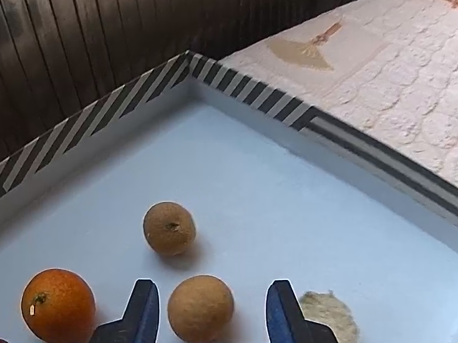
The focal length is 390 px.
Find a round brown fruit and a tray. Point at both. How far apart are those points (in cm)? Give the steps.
Round brown fruit: at (201, 305), depth ≈ 14.3 cm
Tray: at (287, 193), depth ≈ 20.5 cm
Offset across the image ≈ 6.3 cm
Depth offset = 20.5 - 14.3 = 6.2 cm
Straight-line distance = √(offset across the image² + depth offset²) = √(6.3² + 6.2²) = 8.8 cm
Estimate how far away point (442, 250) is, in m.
0.17
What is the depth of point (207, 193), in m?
0.21
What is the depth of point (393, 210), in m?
0.19
